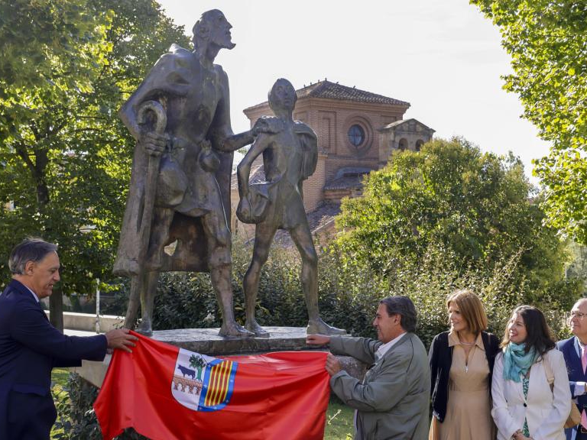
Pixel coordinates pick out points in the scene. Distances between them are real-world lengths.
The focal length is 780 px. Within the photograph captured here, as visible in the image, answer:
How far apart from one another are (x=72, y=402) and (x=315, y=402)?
110 inches

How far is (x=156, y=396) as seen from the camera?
5.27 m

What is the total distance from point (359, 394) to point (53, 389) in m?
4.50

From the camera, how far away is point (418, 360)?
465cm

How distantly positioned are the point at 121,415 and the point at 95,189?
717 inches

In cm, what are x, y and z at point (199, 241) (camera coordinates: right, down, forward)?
(-82, 19, 689)

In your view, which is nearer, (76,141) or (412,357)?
(412,357)

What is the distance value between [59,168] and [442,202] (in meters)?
18.5

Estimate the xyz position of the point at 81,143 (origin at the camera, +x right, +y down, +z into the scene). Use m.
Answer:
(-6.27, -2.27, 23.29)

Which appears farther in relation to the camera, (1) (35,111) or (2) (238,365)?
(1) (35,111)

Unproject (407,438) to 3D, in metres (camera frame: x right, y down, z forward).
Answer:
(0.68, 1.30, 4.62)

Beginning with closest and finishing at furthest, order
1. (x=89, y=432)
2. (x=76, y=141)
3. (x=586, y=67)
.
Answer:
(x=89, y=432) < (x=586, y=67) < (x=76, y=141)

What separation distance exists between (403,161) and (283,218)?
31.9 m

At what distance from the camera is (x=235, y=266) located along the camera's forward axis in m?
15.4

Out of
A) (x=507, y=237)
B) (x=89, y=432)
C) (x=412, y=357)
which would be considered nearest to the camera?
(x=412, y=357)

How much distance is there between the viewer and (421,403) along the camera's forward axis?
470 cm

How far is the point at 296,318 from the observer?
14.3 meters

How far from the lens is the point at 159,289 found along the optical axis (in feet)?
49.5

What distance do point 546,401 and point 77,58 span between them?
9.26 metres

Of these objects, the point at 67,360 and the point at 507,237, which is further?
the point at 507,237

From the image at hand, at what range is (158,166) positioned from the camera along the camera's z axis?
636cm

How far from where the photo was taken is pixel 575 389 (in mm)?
5713

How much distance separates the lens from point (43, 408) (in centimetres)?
460
